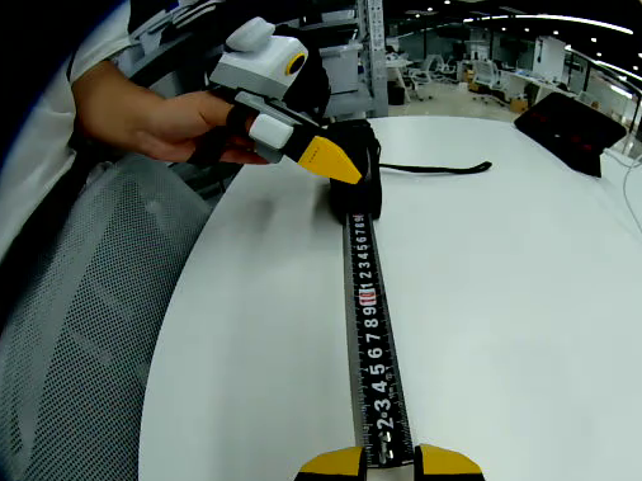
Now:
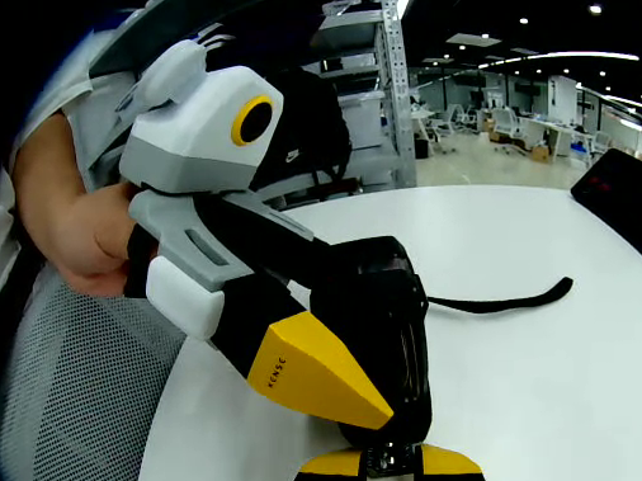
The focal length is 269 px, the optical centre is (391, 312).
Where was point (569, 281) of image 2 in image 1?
[489, 163]
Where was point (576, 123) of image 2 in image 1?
[560, 81]
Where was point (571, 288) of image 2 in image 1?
[491, 168]
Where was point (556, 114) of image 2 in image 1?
[540, 71]
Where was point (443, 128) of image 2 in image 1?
[421, 77]
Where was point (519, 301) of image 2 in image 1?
[450, 169]
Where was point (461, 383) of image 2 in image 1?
[404, 201]
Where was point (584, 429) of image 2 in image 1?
[488, 226]
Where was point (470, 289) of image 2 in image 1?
[415, 165]
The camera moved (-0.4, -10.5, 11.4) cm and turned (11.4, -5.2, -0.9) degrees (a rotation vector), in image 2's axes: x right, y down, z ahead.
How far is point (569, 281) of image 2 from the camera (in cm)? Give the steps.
Match in image 1: (489, 163)
Lens distortion: too large to triangulate
Depth ≈ 20.8 cm
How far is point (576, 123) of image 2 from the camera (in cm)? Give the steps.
Match in image 1: (560, 81)
Lens distortion: too large to triangulate
Depth ≈ 315.0 cm
